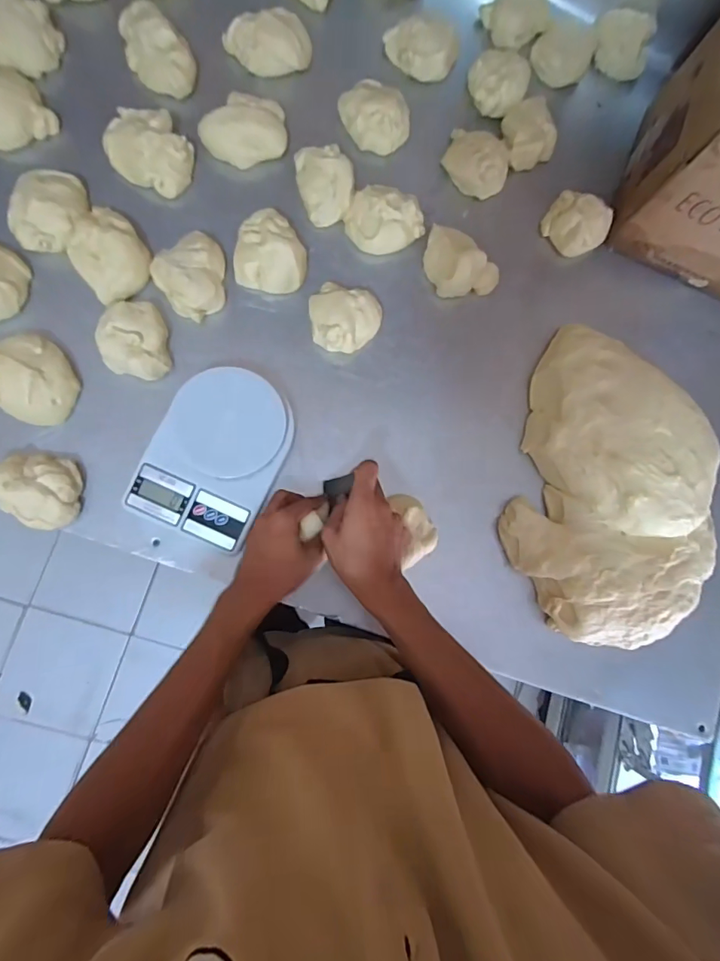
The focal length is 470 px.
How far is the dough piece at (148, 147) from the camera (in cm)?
61.3
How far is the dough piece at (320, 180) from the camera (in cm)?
63.9
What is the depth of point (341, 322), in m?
0.602
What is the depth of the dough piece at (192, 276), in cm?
60.0
